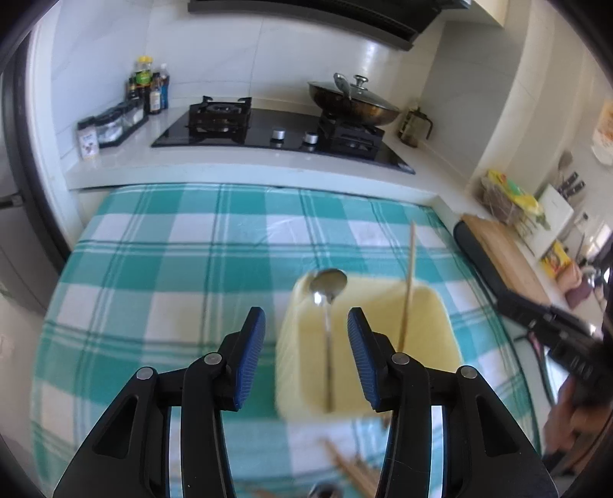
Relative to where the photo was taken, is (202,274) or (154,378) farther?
(202,274)

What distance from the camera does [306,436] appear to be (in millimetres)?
209

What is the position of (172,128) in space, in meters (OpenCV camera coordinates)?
(-0.389, -0.369, 0.546)

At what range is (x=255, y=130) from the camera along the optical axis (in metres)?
0.611

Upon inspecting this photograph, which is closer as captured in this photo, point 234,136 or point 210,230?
point 210,230

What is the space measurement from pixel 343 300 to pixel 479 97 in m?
0.932

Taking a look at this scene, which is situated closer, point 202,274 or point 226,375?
point 226,375

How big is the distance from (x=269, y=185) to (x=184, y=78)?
2.351ft

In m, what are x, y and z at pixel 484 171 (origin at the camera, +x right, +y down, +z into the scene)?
(0.671, -0.306, 0.652)

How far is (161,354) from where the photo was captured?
0.765 feet

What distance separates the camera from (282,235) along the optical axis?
0.421 metres

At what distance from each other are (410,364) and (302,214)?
41.9 cm

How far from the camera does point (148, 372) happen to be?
64 mm

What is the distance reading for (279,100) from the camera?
84.4cm

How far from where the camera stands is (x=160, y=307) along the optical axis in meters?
0.274

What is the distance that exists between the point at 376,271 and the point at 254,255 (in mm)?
214

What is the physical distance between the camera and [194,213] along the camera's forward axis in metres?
0.411

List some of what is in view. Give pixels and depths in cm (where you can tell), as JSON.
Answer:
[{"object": "metal spoon", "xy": [327, 291]}, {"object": "teal checked tablecloth", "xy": [172, 268], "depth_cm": 32.2}, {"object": "pale yellow utensil holder", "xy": [379, 303], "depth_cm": 23.9}]
